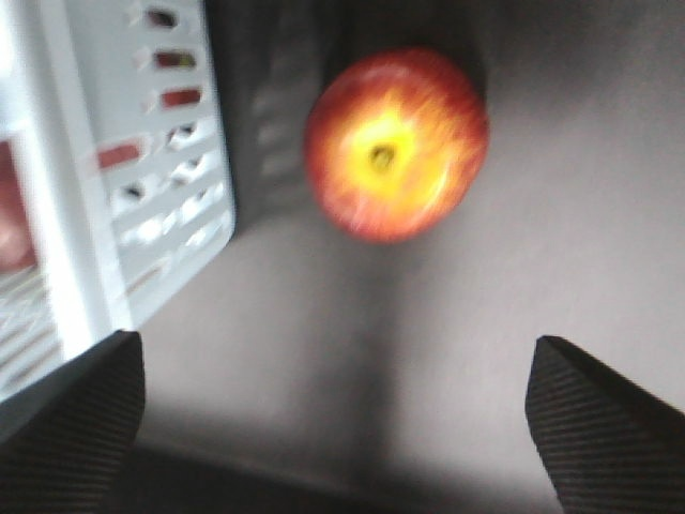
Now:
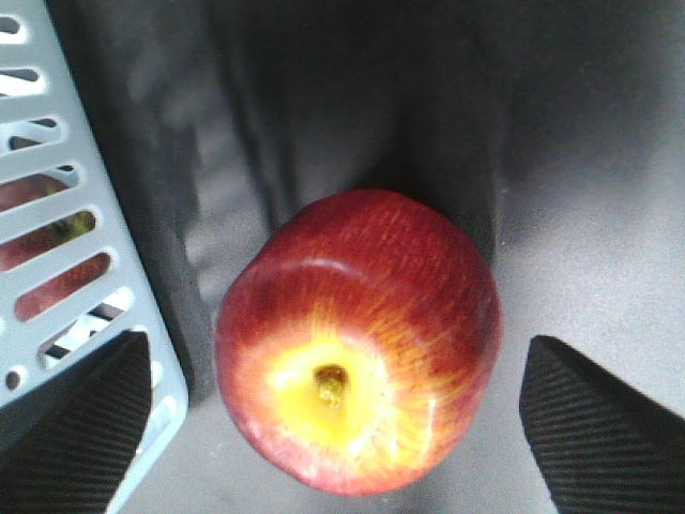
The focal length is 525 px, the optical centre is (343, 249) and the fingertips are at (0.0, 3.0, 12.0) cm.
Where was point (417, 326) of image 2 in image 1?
[450, 107]
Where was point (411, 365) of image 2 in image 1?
[443, 130]
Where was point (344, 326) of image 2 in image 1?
[405, 104]
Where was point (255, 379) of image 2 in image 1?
[340, 140]
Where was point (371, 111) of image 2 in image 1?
[415, 1]
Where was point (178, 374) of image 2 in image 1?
[232, 200]
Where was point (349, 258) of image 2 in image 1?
[412, 66]
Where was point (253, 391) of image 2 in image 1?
[336, 149]
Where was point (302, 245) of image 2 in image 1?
[379, 61]
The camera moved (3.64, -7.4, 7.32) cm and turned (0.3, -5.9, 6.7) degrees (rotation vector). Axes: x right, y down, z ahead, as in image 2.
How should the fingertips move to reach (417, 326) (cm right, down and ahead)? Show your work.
Match in image 1: (450, 107)
Lens distortion: small
Corrected for the turn = (450, 107) rotated by (-0.3, 5.9, -6.7) degrees = (490, 91)
Shift in y = 91 - 326 = -235 px
Pixels from centre = 91 - 249 = -158 px
Depth = (focal length · move down - pixels from centre · move ahead) / shift = (525 · (-7.4) - (-158) · 7.32) / (-235) = (-3885 - (-1156.56)) / (-235) = -2728.44 / (-235) = 11.6 cm
Right of the camera = (x - centre x) · depth / focal length = (417 - 343) · 11.6 / 525 = 1.6 cm
Down from the camera = (y - centre y) · depth / focal length = (326 - 249) · 11.6 / 525 = 1.7 cm
Offset = (right, down, depth) - fingertips = (1.6, 1.7, 11.6) - (0.0, 3.0, 12.0) = (1.6, -1.3, -0.4) cm
If I closed now, would that point be between the fingertips? maybe
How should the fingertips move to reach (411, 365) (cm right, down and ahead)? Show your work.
Match in image 1: (443, 130)
Lens distortion: small
Corrected for the turn = (443, 130) rotated by (-0.3, 5.9, -6.7) degrees = (485, 116)
Shift in y = 116 - 365 = -249 px
Pixels from centre = 116 - 249 = -133 px
Depth = (focal length · move down - pixels from centre · move ahead) / shift = (525 · (-7.4) - (-133) · 7.32) / (-249) = (-3885 - (-973.56)) / (-249) = -2911.44 / (-249) = 11.7 cm
Right of the camera = (x - centre x) · depth / focal length = (411 - 343) · 11.7 / 525 = 1.5 cm
Down from the camera = (y - centre y) · depth / focal length = (365 - 249) · 11.7 / 525 = 2.6 cm
Offset = (right, down, depth) - fingertips = (1.5, 2.6, 11.7) - (0.0, 3.0, 12.0) = (1.5, -0.4, -0.3) cm
If I closed now, would that point be between the fingertips? yes
